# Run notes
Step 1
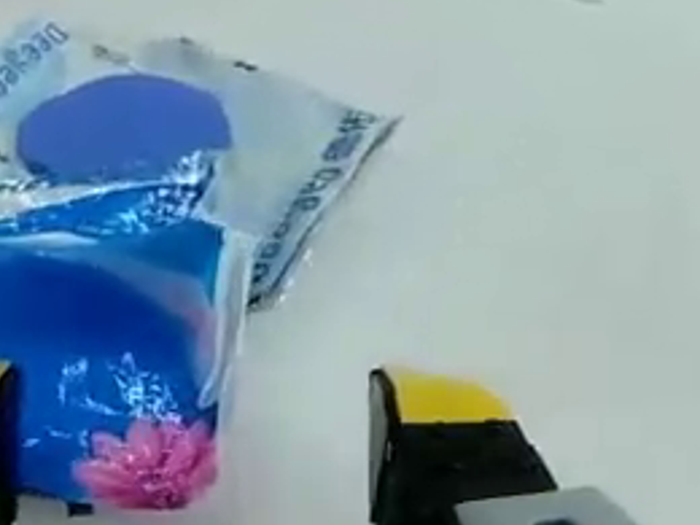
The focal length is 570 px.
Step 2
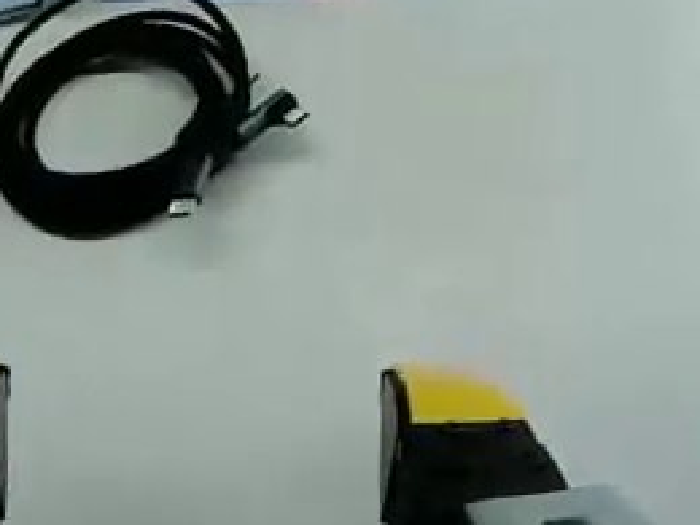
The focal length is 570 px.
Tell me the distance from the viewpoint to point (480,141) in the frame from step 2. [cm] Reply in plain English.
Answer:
The estimated depth of point (480,141) in the frame from step 2 from the camera is 20.0 centimeters.
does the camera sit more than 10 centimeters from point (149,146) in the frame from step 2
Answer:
yes
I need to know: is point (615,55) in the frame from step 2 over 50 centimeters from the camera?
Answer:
no
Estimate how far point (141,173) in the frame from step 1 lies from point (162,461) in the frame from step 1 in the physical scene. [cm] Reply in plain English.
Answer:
The segment joining point (162,461) in the frame from step 1 and point (141,173) in the frame from step 1 has a length of 12.9 centimeters.
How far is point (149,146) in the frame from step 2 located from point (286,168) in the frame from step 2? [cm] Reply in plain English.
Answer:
Measured in 3D, the distance from point (149,146) in the frame from step 2 to point (286,168) in the frame from step 2 is 5.2 centimeters.
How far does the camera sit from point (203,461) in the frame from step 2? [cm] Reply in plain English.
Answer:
Measured from the camera, point (203,461) in the frame from step 2 is 15.0 centimeters away.
